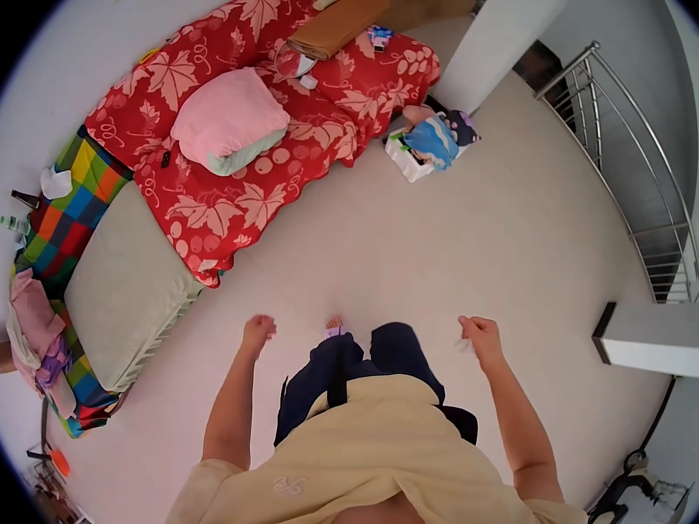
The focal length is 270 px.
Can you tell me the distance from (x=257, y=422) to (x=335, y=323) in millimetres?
751

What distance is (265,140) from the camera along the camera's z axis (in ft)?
3.08

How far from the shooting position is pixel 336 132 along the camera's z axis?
1.03 m

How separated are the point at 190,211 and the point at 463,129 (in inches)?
52.94

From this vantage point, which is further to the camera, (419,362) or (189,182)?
(189,182)

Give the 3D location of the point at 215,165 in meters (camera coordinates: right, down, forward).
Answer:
(-0.476, -0.341, 0.820)

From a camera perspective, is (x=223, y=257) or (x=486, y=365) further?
(x=223, y=257)

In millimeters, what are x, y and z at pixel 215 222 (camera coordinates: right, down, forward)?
(-520, -153, 937)

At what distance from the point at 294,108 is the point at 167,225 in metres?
0.73

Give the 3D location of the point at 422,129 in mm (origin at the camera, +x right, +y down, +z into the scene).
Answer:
(344, -652, 1166)

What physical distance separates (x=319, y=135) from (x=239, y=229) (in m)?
0.49

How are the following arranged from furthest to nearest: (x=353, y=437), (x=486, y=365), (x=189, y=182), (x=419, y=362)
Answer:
(x=189, y=182) > (x=419, y=362) > (x=486, y=365) > (x=353, y=437)

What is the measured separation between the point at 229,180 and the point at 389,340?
2.791ft

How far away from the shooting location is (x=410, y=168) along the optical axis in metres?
1.33

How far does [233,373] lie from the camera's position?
407mm

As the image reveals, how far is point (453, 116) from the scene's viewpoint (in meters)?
1.21

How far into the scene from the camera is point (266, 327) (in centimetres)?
57.3

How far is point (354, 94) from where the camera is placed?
3.193 feet

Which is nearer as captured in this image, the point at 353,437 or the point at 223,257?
the point at 353,437

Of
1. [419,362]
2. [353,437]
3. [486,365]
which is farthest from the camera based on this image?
[419,362]

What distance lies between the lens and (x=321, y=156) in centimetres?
108.3

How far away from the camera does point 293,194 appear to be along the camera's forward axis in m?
1.17

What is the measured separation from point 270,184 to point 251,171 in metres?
0.10
